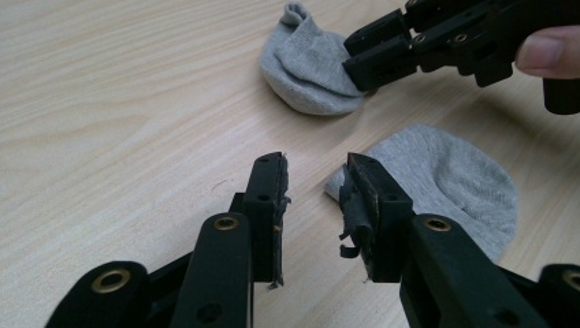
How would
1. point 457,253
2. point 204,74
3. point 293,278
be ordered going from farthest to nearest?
point 204,74 → point 293,278 → point 457,253

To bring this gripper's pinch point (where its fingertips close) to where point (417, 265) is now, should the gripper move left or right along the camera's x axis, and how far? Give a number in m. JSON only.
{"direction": "right", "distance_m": 0.021}

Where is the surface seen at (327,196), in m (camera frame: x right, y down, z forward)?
(0.020, 0.017, 0.159)

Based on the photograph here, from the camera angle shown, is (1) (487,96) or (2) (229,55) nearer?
(2) (229,55)

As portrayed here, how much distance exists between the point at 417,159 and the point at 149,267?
0.471 ft

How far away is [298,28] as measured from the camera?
20.3cm

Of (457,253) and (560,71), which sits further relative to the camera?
(560,71)

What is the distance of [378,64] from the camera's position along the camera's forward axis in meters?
0.184

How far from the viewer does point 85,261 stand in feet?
0.400

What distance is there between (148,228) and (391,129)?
6.08 inches

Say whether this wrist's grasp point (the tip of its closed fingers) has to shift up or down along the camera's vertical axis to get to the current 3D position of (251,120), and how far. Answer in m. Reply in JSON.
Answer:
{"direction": "up", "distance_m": 0.033}

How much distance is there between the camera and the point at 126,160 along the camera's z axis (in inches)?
5.90

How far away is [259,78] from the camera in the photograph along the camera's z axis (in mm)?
200

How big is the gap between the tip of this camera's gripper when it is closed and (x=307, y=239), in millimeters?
42

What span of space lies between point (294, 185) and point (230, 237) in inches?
3.77

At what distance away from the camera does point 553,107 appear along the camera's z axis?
0.640ft

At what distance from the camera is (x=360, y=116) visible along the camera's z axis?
19.7 centimetres

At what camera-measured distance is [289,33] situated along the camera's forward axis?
217 millimetres

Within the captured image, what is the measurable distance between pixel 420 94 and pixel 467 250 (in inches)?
7.28

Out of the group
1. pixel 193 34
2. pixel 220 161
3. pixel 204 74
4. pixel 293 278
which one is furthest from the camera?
pixel 193 34

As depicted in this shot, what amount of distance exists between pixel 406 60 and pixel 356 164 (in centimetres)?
11.3

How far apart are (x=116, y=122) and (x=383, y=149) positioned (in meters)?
0.145

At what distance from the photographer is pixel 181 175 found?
0.151m

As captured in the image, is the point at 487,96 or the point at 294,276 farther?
the point at 487,96

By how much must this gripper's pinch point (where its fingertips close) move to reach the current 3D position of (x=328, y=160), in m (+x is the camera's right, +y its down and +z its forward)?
(0.013, -0.010, 0.059)

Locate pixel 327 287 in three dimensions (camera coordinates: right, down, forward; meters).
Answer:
(0.017, 0.055, 0.133)

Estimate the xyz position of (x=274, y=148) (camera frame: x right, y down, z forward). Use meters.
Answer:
(-0.009, -0.009, 0.171)
